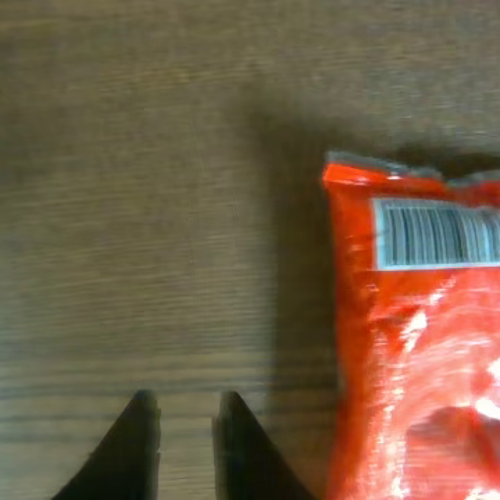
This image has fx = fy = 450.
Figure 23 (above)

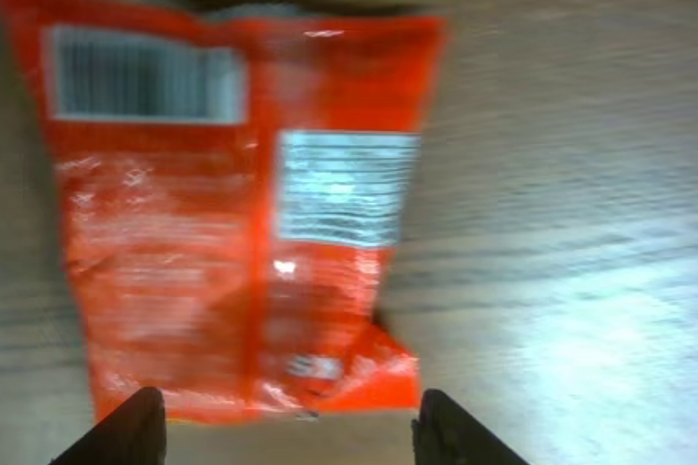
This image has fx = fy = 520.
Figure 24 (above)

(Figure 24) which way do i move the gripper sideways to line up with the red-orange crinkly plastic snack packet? left
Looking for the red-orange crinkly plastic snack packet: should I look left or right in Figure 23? right
